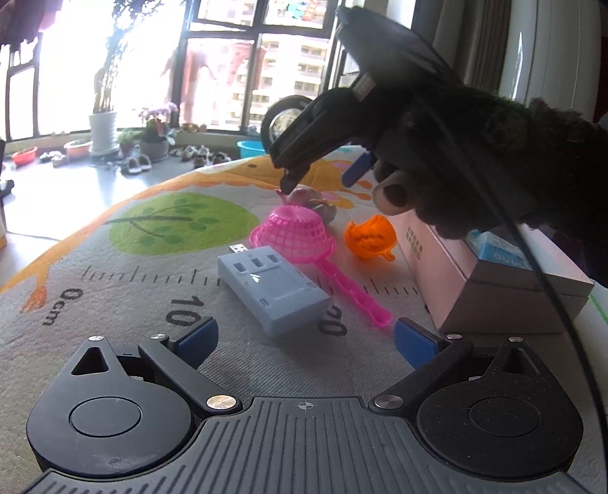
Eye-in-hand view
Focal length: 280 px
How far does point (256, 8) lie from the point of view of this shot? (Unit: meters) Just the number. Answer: 1.768
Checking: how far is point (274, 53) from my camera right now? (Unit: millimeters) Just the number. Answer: 2059
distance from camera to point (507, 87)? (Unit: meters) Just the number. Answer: 0.562
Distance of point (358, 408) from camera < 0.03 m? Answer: no
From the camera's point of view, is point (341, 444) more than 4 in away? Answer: no
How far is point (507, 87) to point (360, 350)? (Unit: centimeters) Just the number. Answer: 85.6
